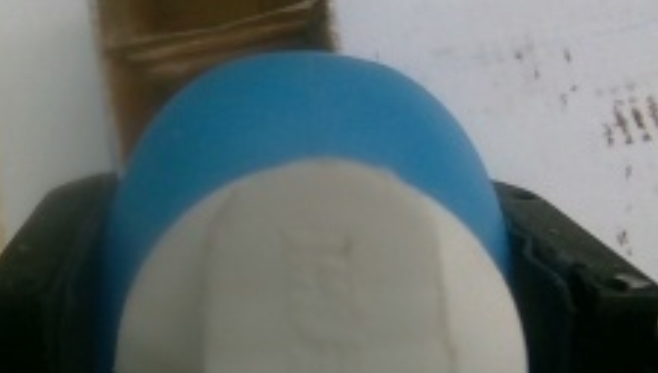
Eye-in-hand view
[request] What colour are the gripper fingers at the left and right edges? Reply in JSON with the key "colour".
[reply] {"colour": "black"}
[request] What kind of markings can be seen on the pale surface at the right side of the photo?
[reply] It has scattered small dark brown specks and smudges.
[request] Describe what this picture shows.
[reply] A rounded blue and white object sits between two dark gripper fingers, with a brown cardboard-like item and a speckled pale surface behind it.
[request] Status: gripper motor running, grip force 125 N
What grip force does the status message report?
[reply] The reported grip force is 125 N.
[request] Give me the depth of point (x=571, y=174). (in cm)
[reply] Depth: 45.2 cm.
